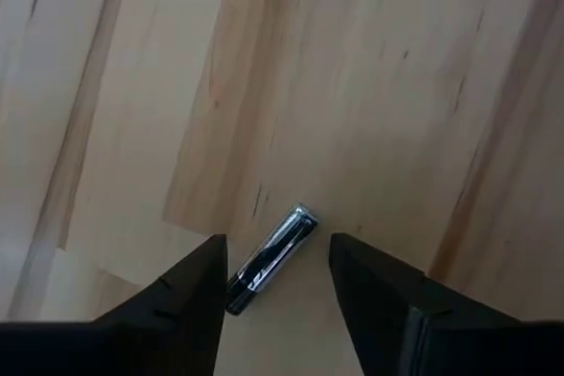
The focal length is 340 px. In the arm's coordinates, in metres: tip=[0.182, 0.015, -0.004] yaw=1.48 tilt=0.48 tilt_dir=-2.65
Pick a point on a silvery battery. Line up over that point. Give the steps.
Silvery battery: pixel (272, 259)
Spot straight below the gripper: (277, 248)
Error right in the image ≈ -0.002 m
Error up in the image ≈ -0.003 m
Image right, in the arm's axes = (cos(yaw), sin(yaw)) = (cos(1.48), sin(1.48)) = (0.091, 0.996)
Image up, in the arm's axes = (-sin(yaw), cos(yaw)) = (-0.996, 0.091)
Move = error right × image right + error up × image up = -0.002 × (0.091, 0.996) + (-0.003) × (-0.996, 0.091) = (0.003, -0.002) m
Goal = tip + move = (0.182, 0.015) + (0.003, -0.002) = (0.185, 0.013) m
Length of the move = √(0.003² + (-0.002)²) = 0.004 m
Lined up before moving (within 0.02 m)? 0.004 < 0.02, so yes
